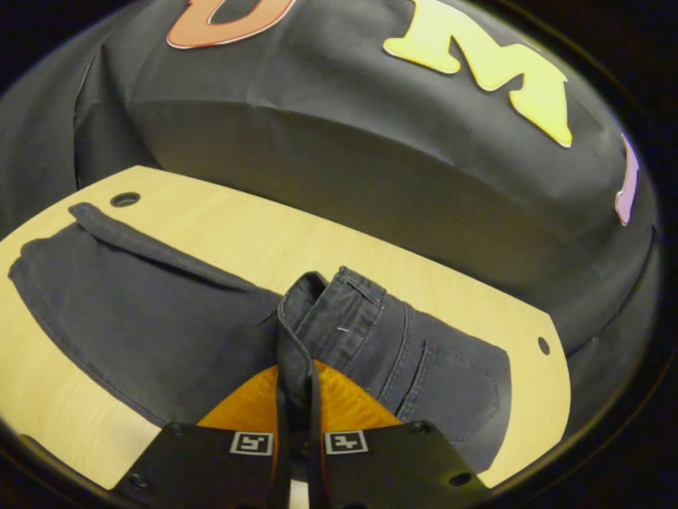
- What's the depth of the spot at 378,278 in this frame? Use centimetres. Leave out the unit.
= 33.5
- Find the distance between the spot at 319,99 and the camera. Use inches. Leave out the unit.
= 11.3
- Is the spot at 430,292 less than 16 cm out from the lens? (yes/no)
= No
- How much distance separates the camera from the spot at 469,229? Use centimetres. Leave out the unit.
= 38.8
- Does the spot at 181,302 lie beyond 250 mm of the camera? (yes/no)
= No
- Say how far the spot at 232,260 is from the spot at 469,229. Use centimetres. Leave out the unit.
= 38.2
